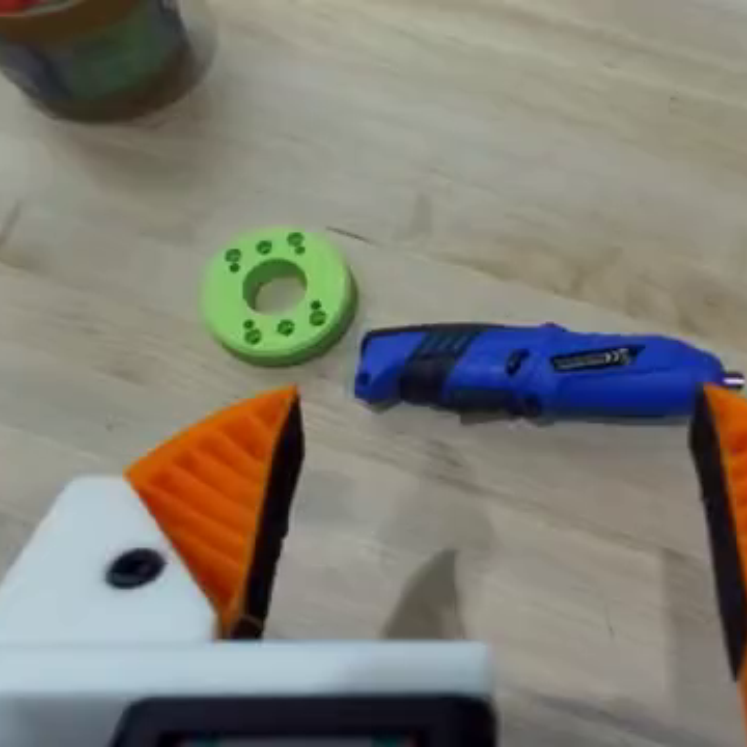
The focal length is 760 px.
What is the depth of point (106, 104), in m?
0.514
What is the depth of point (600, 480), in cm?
43.0
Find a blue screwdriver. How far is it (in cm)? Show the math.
Location: (532, 374)
Edge pixels: (548, 324), (548, 422)
Size in the image = 422 - 324 = 98 px
Physical size ~ 5.4 cm
Depth = focal length * physical size / size in the image = 760 * 5.4 / 98 = 41.9 cm
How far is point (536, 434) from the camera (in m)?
0.441
